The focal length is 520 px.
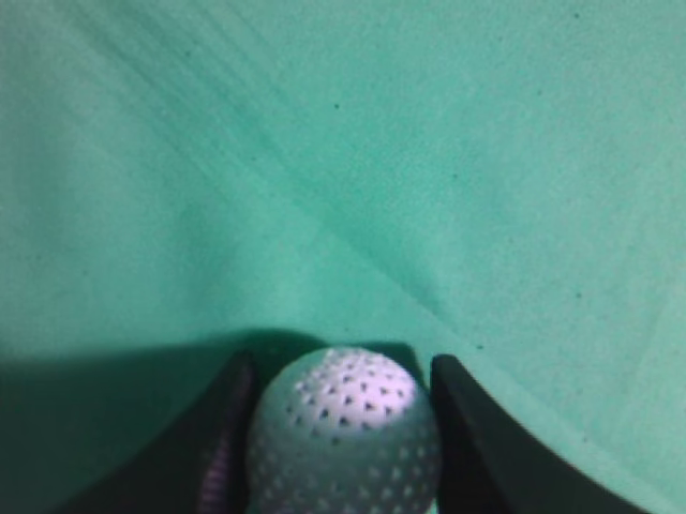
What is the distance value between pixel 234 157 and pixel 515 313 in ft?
0.277

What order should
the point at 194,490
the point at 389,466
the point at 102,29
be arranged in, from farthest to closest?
1. the point at 102,29
2. the point at 389,466
3. the point at 194,490

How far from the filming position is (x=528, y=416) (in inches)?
5.54

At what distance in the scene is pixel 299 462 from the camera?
0.095 m

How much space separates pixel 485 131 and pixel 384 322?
0.057 m

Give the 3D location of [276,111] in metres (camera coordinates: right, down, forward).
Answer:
(-0.017, -0.032, 0.131)

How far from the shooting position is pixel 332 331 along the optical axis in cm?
13.4

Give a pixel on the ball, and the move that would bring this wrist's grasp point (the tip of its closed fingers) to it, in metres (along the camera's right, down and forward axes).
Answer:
(343, 429), offset (0.001, 0.010, -0.024)

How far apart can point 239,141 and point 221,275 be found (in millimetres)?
34

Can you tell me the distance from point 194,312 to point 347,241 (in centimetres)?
4.2

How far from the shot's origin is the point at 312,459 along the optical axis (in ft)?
0.310

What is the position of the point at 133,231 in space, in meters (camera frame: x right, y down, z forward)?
(-0.053, -0.002, 0.131)

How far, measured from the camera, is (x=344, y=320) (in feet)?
0.440

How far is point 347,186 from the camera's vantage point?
0.436 ft

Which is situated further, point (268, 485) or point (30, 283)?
point (30, 283)

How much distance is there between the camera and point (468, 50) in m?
0.136

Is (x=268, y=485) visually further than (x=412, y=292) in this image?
No

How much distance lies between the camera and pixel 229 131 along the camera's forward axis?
13.1 cm
